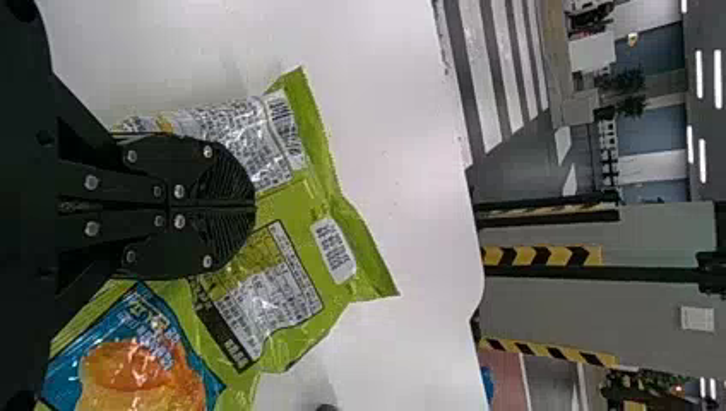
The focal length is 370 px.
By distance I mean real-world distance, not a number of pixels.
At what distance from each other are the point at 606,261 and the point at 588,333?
435 mm

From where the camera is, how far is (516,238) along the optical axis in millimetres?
2405

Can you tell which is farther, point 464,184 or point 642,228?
point 642,228

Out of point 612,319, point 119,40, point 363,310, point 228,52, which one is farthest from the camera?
point 612,319

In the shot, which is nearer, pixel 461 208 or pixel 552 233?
pixel 461 208

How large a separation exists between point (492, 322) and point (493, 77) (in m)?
2.154

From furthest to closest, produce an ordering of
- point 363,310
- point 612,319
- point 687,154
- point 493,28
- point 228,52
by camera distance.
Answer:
point 687,154 → point 493,28 → point 612,319 → point 363,310 → point 228,52

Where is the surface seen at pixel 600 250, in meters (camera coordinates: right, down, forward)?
(1.251, 0.254, 1.998)

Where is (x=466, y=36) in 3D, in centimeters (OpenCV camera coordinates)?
(75.5, -129.2, 286.0)

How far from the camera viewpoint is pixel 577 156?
850.5 centimetres

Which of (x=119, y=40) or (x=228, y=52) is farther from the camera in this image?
(x=228, y=52)

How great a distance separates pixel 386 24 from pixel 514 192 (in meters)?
3.560

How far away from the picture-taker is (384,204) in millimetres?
371

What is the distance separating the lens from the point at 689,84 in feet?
34.985

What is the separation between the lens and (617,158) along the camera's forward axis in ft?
41.836

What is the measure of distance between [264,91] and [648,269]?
4.575ft

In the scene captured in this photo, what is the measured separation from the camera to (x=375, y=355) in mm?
345

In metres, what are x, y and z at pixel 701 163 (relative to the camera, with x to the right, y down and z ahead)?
(8.947, -1.088, 9.930)

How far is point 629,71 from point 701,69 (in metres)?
2.858

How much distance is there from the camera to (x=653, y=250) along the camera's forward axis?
1939mm

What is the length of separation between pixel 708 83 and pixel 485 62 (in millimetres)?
9077

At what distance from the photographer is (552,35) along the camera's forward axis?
19.694ft

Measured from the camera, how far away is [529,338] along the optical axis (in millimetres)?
2313
